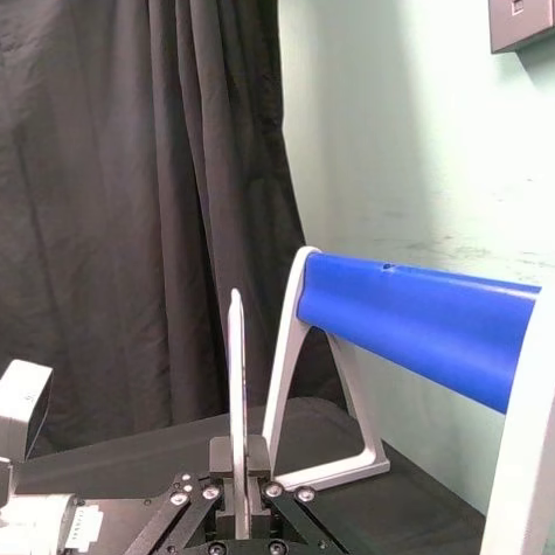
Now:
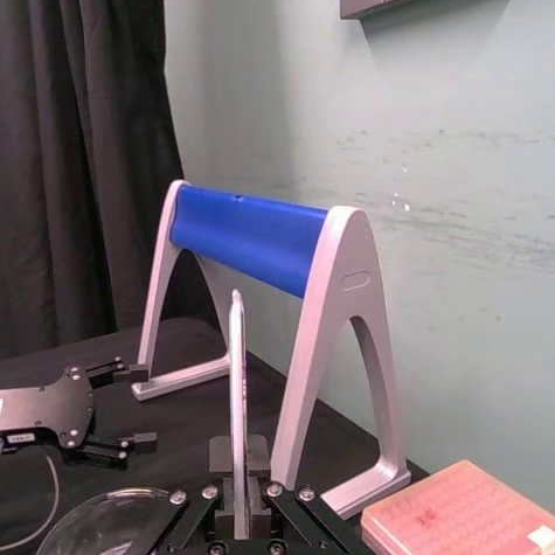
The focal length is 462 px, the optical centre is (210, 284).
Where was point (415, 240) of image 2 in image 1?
out of view
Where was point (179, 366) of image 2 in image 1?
[309, 463]
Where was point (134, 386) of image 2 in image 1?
hidden
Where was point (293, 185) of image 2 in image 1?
[433, 245]
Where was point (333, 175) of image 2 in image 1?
[487, 232]
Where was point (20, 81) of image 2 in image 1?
[142, 155]
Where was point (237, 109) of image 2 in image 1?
[362, 165]
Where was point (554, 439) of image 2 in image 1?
out of view
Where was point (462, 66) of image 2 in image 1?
out of view
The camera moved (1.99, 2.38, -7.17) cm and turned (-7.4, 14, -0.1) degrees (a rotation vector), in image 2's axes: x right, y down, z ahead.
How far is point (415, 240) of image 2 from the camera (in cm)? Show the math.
Same point in image 1: out of view, so can't triangulate
Depth ≈ 71.6 cm
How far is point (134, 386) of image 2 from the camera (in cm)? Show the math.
Same point in image 1: hidden, so can't triangulate
Depth ≈ 62.2 cm
